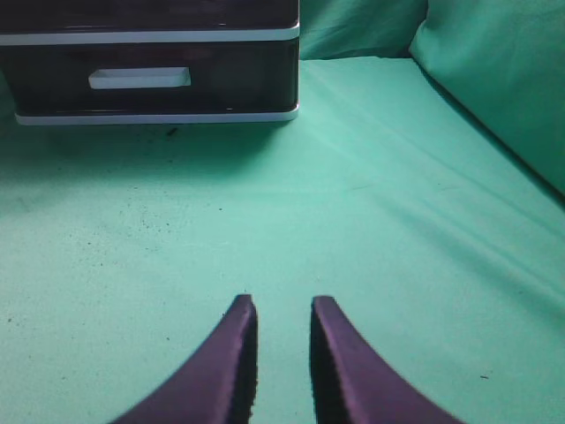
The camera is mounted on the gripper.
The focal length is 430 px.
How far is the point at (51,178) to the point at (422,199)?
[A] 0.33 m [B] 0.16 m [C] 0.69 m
A
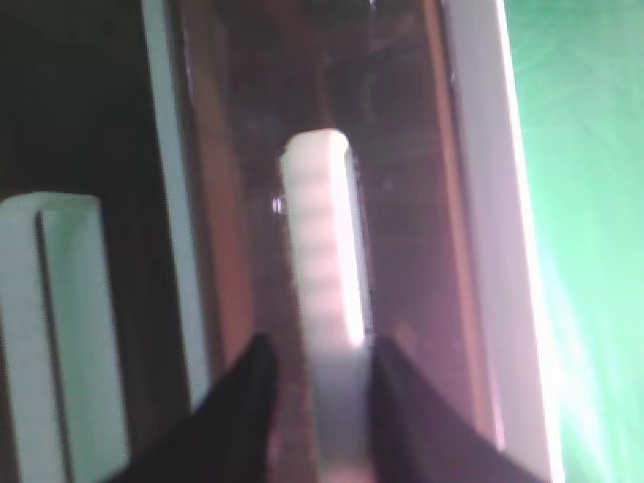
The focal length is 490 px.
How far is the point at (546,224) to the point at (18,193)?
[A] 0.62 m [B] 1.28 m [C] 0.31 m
C
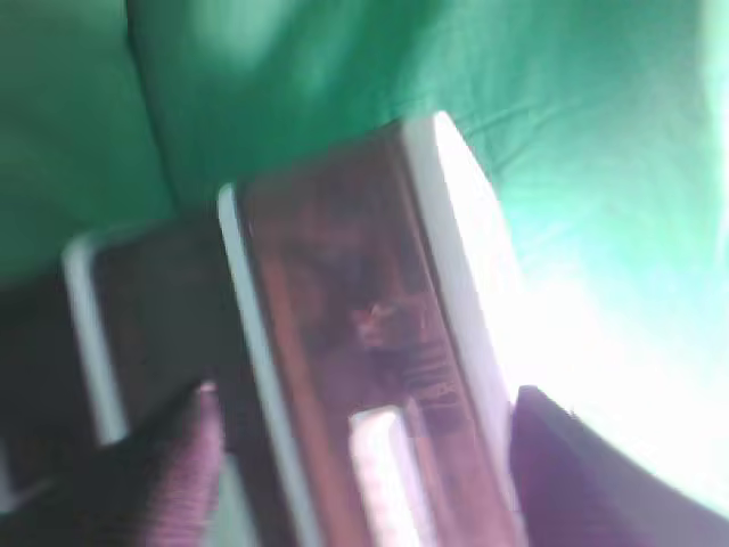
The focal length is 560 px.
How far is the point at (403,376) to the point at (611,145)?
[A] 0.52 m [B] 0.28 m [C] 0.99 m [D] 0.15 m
B
